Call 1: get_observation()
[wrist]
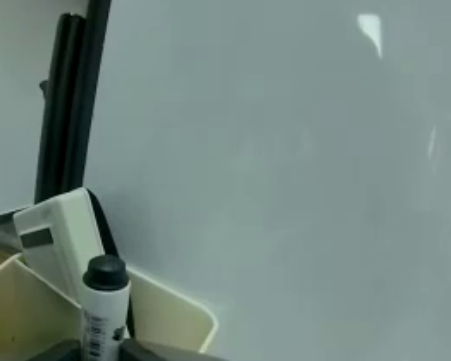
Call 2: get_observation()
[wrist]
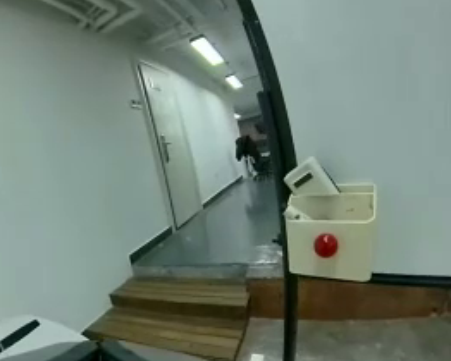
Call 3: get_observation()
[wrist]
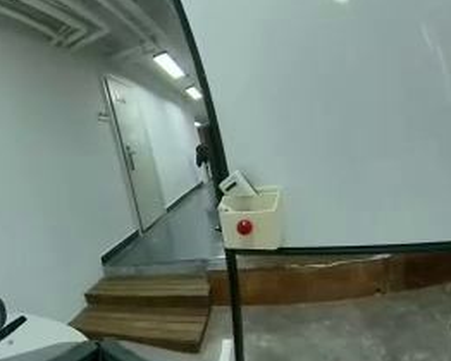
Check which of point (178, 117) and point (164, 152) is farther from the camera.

point (178, 117)

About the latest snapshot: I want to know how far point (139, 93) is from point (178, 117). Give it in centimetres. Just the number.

124

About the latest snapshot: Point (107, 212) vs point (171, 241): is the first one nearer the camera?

yep

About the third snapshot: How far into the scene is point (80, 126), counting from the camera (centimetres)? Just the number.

222

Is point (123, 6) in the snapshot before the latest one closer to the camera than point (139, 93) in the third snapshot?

yep

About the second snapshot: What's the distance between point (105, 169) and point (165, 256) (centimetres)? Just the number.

95

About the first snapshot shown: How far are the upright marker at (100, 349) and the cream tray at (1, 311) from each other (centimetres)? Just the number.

9

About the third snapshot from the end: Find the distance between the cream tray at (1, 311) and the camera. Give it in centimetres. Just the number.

10

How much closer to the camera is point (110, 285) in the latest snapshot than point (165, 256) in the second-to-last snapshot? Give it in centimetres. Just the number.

34

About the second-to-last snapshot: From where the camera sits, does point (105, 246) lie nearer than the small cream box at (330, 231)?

nope

